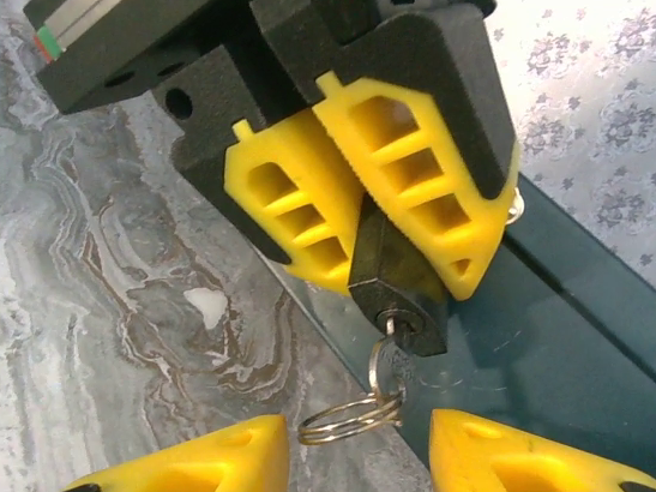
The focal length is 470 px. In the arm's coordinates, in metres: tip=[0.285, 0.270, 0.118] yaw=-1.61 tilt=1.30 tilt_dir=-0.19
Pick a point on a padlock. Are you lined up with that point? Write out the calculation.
Padlock: pixel (399, 306)
Where the gripper would land if lowered vertically: below the image
Gap right in the image ≈ 0.000 m
Gap up in the image ≈ 0.021 m
Image right, in the arm's axes = (cos(yaw), sin(yaw)) = (cos(-1.61), sin(-1.61)) = (-0.039, -0.999)
Image up, in the arm's axes = (-sin(yaw), cos(yaw)) = (0.999, -0.039)
Move = gap right · image right + gap up · image up = 0.000 · (-0.039, -0.999) + 0.021 · (0.999, -0.039) = (0.021, -0.001) m
New position = tip + move = (0.285, 0.270) + (0.021, -0.001) = (0.306, 0.269) m
Distance to move = √(0.021² + (-0.001)²) = 0.021 m
Lined up (within 0.02 m)? 0.021 ≥ 0.02, so no
